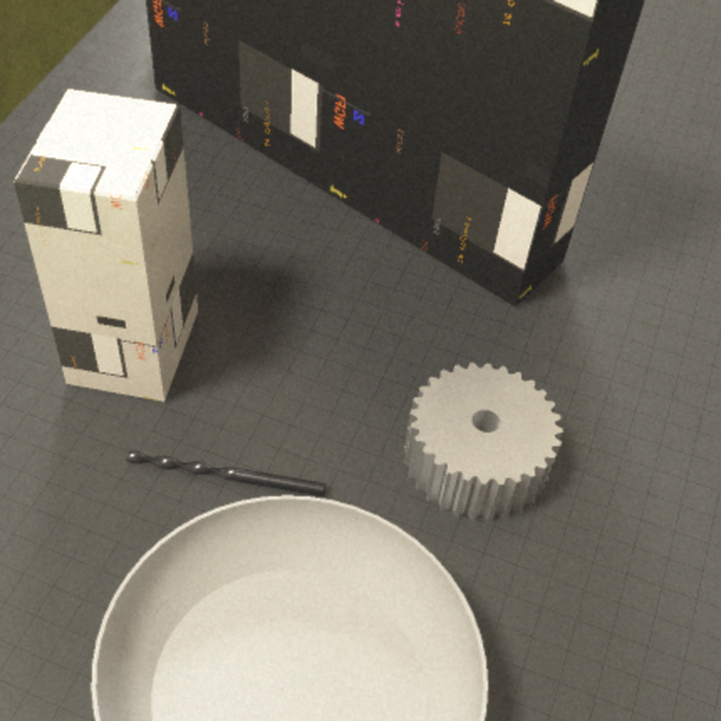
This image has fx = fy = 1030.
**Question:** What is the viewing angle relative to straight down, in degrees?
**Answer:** Around 40 deg.

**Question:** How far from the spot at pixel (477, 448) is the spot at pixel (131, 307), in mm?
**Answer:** Around 110 millimeters.

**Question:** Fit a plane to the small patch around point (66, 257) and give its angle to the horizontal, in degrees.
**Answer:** Around 90 deg.

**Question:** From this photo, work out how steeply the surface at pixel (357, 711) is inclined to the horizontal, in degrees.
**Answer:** Around 0 deg.

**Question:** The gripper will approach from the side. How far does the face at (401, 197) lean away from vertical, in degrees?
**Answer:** Around 0 deg.

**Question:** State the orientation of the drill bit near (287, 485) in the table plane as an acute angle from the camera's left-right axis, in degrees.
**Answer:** Around 9 deg.

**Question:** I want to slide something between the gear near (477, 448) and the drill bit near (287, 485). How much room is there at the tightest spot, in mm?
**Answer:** Around 26 millimeters.

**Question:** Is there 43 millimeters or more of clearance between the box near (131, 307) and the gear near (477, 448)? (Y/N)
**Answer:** Y.

